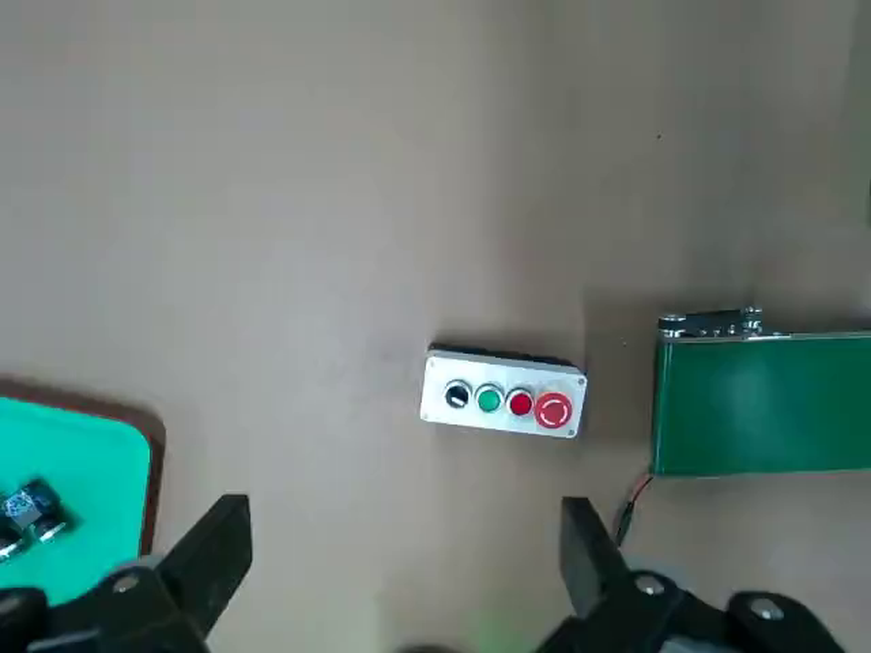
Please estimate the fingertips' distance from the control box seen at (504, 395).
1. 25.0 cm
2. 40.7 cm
2.

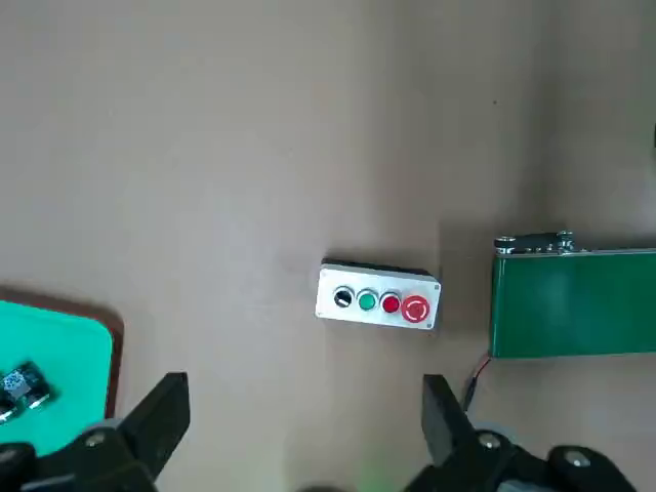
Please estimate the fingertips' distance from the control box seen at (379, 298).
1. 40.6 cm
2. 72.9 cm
1.

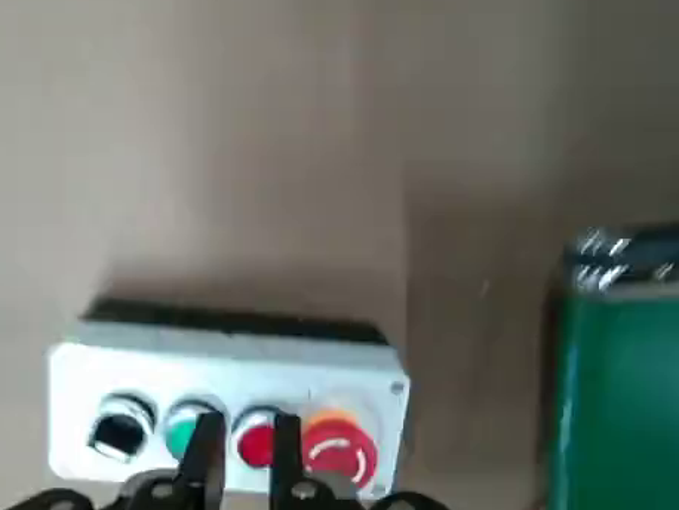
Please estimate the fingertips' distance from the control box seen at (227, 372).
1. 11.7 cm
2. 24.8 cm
1.

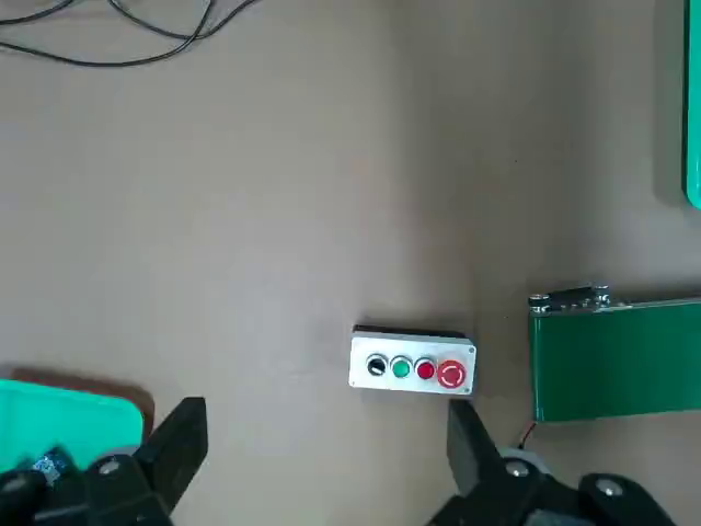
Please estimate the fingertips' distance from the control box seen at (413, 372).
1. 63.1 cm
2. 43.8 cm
2.

